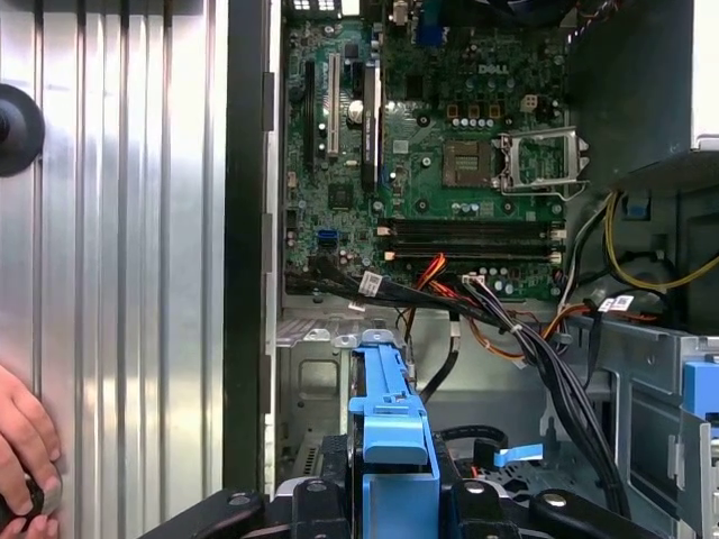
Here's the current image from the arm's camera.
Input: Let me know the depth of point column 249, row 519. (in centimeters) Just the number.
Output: 9.8
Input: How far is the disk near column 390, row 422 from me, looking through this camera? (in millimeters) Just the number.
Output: 129
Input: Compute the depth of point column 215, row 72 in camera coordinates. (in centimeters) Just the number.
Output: 40.9
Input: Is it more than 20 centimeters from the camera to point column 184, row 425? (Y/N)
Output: Y
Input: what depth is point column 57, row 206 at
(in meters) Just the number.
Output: 0.407
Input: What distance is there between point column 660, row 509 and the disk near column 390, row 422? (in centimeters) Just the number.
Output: 23.4
